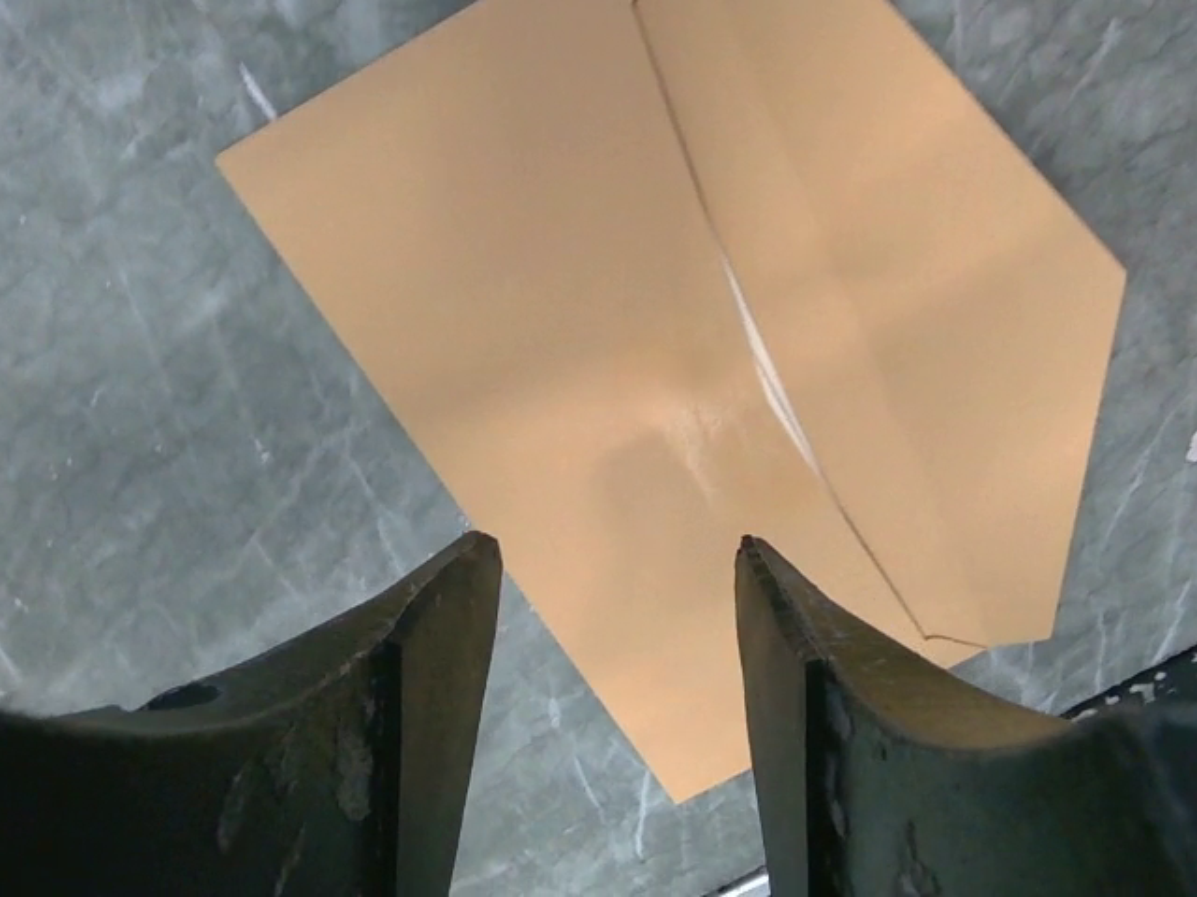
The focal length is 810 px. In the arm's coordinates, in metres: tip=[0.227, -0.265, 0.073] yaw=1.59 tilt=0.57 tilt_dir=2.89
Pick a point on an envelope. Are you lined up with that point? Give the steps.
Envelope: pixel (713, 290)
Going straight down, the gripper lands at: (586, 442)
Error right in the picture ≈ 0.032 m
Error up in the picture ≈ 0.038 m
Picture right, in the arm's axes = (cos(yaw), sin(yaw)) = (cos(1.59), sin(1.59)) = (-0.019, 1.000)
Picture up, in the arm's axes = (-sin(yaw), cos(yaw)) = (-1.000, -0.019)
Move = error right · picture right + error up · picture up = 0.032 · (-0.019, 1.000) + 0.038 · (-1.000, -0.019) = (-0.039, 0.031) m
Goal = tip + move = (0.227, -0.265) + (-0.039, 0.031) = (0.188, -0.234) m
Length of the move = √((-0.039)² + 0.031²) = 0.050 m
Lined up (within 0.02 m)? 0.050 ≥ 0.02, so no
